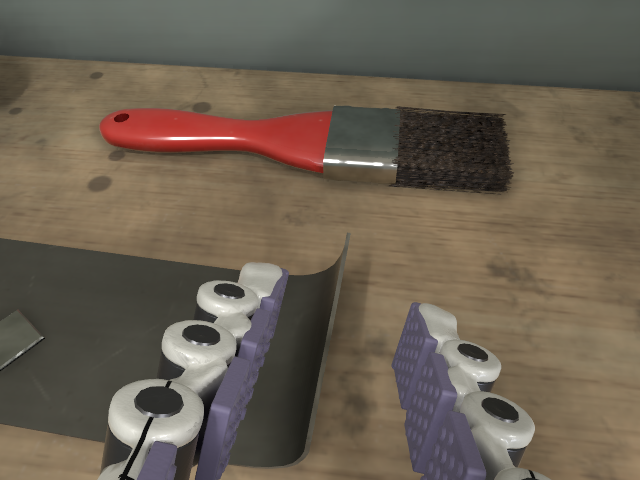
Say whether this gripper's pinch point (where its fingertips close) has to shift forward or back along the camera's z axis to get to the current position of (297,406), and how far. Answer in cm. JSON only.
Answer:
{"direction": "forward", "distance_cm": 4.9}

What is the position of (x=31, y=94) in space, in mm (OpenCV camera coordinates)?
(-182, -92, 345)

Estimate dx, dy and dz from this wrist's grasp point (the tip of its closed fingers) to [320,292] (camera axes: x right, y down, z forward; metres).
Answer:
(-0.005, -0.007, 0.083)

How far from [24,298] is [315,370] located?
0.450ft

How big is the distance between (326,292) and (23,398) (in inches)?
4.87

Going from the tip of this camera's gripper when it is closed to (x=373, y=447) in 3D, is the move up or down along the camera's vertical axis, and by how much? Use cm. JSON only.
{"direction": "down", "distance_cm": 4.5}

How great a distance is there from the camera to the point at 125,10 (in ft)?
1.121

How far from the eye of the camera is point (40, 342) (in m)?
0.226

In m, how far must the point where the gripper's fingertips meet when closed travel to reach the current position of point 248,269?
0.033

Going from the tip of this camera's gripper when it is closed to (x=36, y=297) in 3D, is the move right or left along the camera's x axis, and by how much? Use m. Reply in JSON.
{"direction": "left", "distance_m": 0.130}

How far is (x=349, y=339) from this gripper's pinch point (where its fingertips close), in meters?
0.080

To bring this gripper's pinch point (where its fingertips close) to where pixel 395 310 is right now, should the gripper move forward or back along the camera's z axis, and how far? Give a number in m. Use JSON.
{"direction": "forward", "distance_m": 0.088}

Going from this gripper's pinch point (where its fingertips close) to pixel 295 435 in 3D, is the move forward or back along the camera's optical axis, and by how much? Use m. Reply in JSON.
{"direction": "forward", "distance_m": 0.040}

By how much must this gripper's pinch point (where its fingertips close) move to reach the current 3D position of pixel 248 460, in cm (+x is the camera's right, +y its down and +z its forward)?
(-3.0, 4.8, 4.4)

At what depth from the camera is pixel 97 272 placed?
249 millimetres

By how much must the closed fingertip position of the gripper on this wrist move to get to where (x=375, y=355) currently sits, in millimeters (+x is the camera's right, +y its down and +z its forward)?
(17, 17, 74)

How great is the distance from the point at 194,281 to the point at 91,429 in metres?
0.073

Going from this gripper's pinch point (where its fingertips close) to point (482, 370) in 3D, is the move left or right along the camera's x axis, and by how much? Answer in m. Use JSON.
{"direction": "right", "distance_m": 0.033}

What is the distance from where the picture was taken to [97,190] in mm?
286

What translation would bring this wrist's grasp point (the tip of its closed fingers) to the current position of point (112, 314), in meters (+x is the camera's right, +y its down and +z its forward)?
(-0.094, 0.003, 0.087)
